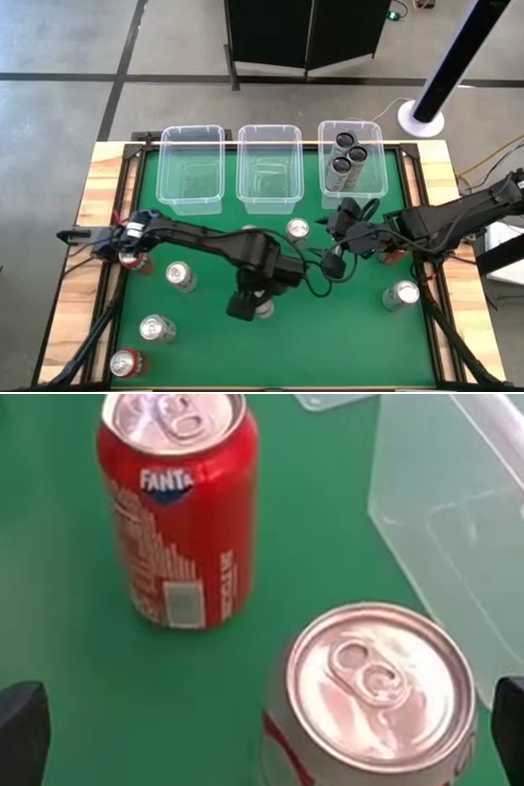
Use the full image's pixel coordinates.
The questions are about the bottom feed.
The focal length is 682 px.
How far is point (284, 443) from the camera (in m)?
0.418
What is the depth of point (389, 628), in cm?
20.9
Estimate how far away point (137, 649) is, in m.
0.341
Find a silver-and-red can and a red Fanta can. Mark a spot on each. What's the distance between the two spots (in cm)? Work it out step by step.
Silver-and-red can: pixel (364, 741), depth ~ 18.9 cm
Red Fanta can: pixel (176, 488), depth ~ 25.4 cm
Difference across the image ~ 9.9 cm
Depth difference = 25.4 - 18.9 = 6.5 cm
Straight-line distance = sqrt(difference across the image**2 + depth difference**2) = sqrt(9.9**2 + 6.5**2) = 11.8 cm
